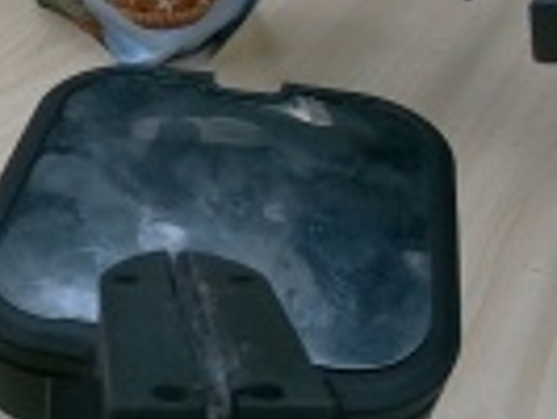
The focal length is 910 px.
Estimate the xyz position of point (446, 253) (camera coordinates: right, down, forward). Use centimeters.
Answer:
(2.4, 0.7, 14.3)

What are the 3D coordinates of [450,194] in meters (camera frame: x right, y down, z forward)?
(0.026, -0.002, 0.149)

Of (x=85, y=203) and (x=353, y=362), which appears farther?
(x=85, y=203)

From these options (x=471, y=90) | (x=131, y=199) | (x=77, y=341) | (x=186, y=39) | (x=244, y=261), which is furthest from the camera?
(x=471, y=90)

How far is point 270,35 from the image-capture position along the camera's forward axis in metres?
0.365

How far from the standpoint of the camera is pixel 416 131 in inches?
6.40

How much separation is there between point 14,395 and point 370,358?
4.3cm

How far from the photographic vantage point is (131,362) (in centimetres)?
8.3

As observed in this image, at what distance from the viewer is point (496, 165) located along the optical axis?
32.0 centimetres

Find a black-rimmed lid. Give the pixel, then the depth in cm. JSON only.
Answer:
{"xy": [219, 207], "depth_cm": 14.2}

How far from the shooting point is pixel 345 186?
0.151 m

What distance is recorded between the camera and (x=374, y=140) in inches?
6.27

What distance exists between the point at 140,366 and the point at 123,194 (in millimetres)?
63

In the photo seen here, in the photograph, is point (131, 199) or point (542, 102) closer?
point (131, 199)

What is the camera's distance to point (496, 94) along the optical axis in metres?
0.353

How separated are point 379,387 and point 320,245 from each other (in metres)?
0.038

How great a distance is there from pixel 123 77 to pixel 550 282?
0.160 m

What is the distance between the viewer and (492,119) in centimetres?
34.0
